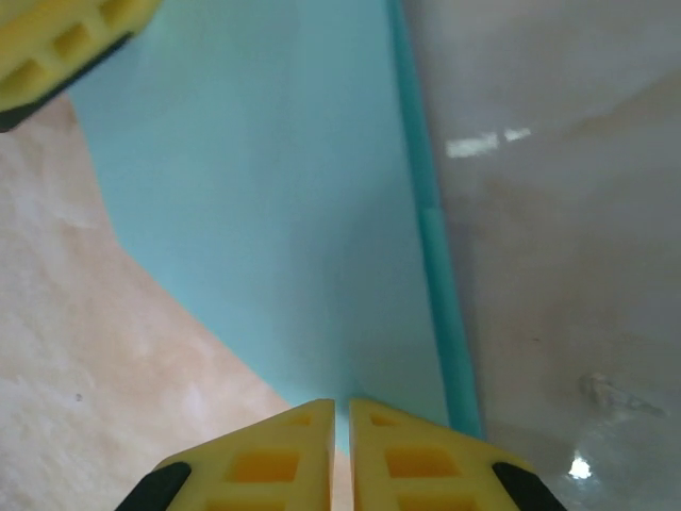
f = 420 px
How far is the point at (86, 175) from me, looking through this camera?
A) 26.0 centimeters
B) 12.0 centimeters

B

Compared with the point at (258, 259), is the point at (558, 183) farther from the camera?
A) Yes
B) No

B

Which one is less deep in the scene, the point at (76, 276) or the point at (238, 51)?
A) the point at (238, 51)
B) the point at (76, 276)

A

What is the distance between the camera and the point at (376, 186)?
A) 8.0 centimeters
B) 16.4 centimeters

A

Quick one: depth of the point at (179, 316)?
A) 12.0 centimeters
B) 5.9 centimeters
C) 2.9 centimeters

A

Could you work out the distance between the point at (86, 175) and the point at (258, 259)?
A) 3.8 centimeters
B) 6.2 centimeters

B

